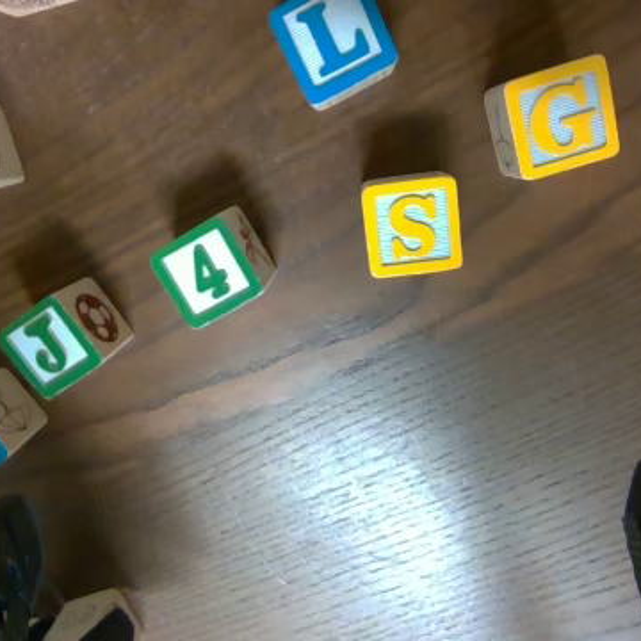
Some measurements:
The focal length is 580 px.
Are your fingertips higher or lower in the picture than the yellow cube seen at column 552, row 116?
lower

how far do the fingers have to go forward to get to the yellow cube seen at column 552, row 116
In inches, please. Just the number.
4.3

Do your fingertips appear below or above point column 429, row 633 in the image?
above

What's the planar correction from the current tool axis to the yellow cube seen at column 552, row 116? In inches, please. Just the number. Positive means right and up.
(2.8, 2.1)

